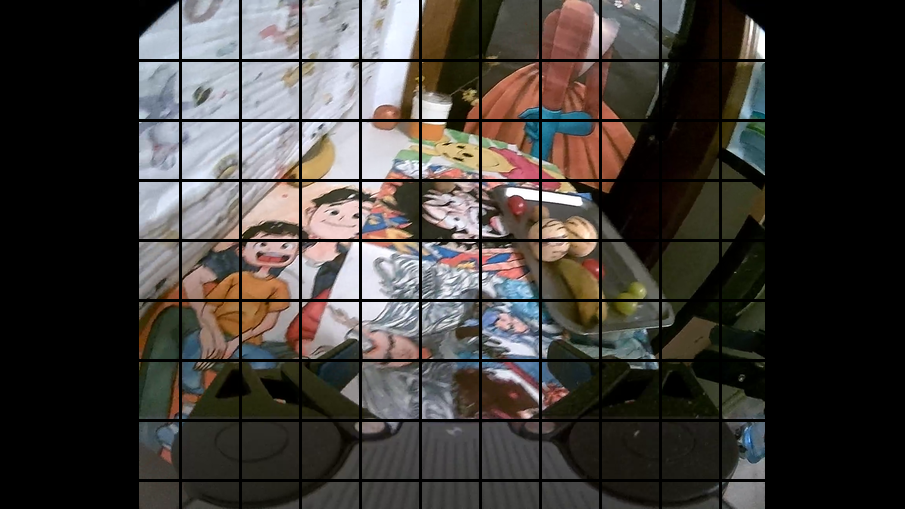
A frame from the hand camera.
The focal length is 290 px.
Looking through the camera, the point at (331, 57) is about 12 inches away.
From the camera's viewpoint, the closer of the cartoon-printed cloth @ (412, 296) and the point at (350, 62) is the cartoon-printed cloth @ (412, 296).
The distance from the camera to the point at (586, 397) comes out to 3 inches.
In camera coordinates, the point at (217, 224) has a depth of 7 inches.
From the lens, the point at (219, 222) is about 7 inches away.
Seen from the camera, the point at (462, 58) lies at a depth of 28 inches.
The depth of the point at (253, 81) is 7 inches.
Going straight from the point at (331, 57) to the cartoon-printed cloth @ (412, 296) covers 14 inches.
